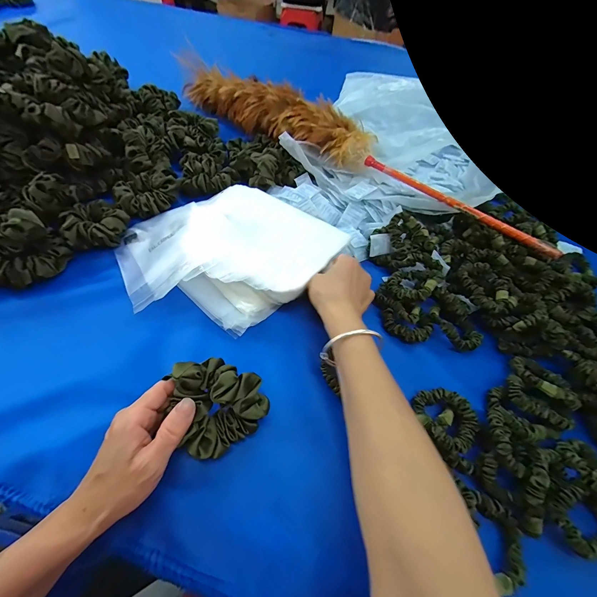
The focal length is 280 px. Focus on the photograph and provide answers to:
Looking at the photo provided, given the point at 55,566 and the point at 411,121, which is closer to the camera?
the point at 55,566

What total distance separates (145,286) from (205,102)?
21.44 inches

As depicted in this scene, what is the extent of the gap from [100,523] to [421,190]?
52.9 cm

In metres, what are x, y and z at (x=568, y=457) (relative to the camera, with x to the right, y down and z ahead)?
(0.268, 0.158, 0.281)

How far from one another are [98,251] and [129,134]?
21.5 centimetres

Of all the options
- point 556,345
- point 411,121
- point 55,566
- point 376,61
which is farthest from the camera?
point 376,61

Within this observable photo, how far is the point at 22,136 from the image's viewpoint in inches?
16.34

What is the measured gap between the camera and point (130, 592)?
0.326m

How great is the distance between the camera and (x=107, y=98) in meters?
0.542

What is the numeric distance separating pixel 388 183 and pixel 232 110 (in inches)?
15.52

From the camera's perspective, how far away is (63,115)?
1.381 ft

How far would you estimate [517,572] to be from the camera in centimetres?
23.4

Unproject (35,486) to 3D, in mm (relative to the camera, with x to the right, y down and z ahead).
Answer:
(-236, 169, 255)

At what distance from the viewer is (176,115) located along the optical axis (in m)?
0.579

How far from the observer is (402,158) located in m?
0.560

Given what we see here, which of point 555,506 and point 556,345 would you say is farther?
point 556,345

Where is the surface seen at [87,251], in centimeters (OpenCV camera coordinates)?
(-30.4, -6.7, 40.7)

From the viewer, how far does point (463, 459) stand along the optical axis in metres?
0.284

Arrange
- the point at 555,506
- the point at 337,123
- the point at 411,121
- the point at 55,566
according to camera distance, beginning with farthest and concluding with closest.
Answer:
the point at 411,121 → the point at 337,123 → the point at 555,506 → the point at 55,566

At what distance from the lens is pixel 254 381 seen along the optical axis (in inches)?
10.81

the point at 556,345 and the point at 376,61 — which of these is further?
the point at 376,61

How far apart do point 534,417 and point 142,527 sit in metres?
0.406

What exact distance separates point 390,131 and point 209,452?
0.696 m
